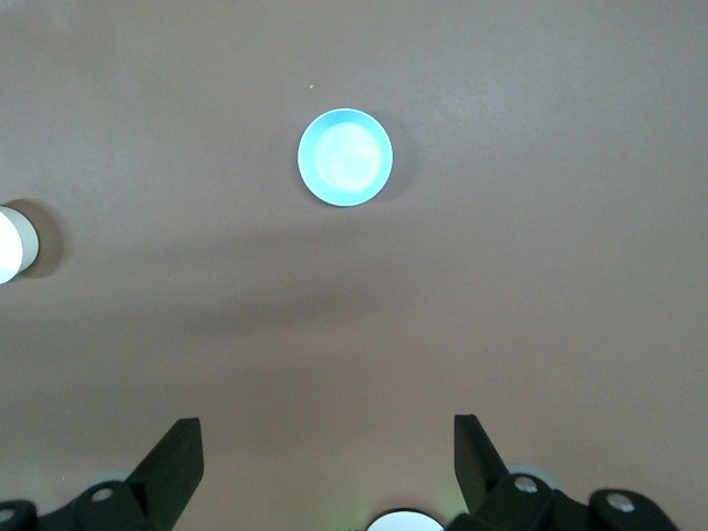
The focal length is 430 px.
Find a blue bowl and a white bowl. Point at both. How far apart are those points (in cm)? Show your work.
Blue bowl: at (344, 158), depth ≈ 57.2 cm
White bowl: at (10, 242), depth ≈ 58.2 cm
Gap in the image plane ≈ 47.2 cm
Depth gap = 58.2 - 57.2 = 1.0 cm
Total distance = sqrt(gap in the image plane^2 + depth gap^2) = sqrt(47.2^2 + 1.0^2) = 47.2 cm
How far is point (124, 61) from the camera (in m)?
0.571
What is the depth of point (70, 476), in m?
0.721
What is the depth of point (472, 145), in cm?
56.2
